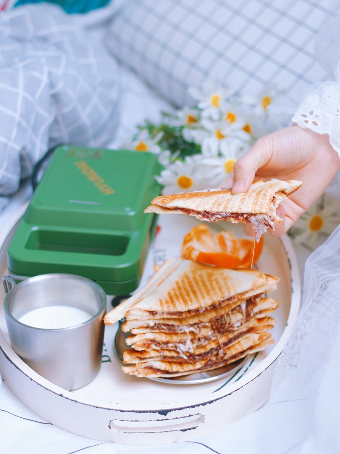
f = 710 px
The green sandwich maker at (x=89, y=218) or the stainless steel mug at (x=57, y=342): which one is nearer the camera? The stainless steel mug is closest.
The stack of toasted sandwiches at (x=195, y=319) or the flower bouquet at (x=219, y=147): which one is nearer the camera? The stack of toasted sandwiches is closest.
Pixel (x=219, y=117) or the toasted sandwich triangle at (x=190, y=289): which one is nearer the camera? The toasted sandwich triangle at (x=190, y=289) is closest.
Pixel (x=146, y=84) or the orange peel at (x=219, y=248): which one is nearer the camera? The orange peel at (x=219, y=248) is closest.
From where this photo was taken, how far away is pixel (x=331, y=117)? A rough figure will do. Its depth is about 60 centimetres.
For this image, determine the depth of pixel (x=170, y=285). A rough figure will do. Roughly 58 centimetres.
